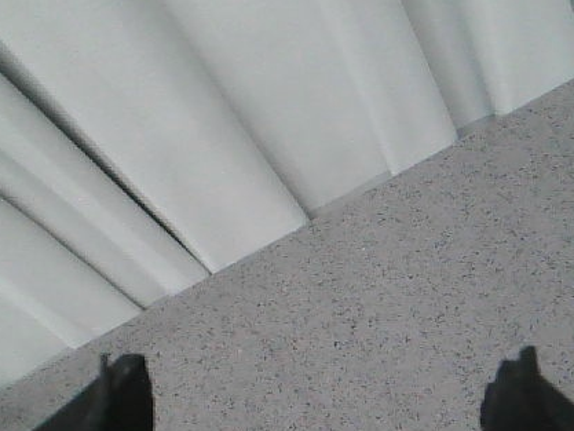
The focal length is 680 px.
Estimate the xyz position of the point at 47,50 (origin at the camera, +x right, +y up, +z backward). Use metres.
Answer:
(-0.153, 0.106, -0.447)

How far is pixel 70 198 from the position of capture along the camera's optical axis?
0.530 metres

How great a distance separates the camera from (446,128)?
60.0cm

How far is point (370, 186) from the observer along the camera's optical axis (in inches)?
24.67

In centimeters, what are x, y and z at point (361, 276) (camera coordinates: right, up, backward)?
(6.3, -5.1, -56.7)

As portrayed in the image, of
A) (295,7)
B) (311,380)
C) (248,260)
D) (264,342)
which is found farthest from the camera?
(248,260)

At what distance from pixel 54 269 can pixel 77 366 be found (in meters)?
0.109

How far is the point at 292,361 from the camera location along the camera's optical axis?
0.543 metres

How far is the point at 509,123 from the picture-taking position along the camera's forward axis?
606 millimetres

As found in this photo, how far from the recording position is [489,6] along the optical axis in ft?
1.689

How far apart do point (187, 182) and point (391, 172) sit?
0.190m

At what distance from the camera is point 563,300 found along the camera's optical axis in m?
0.481

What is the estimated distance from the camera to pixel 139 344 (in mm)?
619

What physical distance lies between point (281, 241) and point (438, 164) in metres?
0.160

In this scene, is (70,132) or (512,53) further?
(512,53)

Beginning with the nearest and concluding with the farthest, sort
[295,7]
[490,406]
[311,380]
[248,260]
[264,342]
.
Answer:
[490,406] < [295,7] < [311,380] < [264,342] < [248,260]

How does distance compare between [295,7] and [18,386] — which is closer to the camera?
[295,7]

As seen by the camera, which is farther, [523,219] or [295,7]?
[523,219]

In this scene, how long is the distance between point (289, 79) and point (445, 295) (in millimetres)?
209

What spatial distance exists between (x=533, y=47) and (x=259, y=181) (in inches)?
10.14

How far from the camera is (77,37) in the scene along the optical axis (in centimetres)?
44.8

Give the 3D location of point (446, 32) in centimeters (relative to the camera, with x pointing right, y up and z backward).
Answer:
(13.0, 15.0, -54.9)
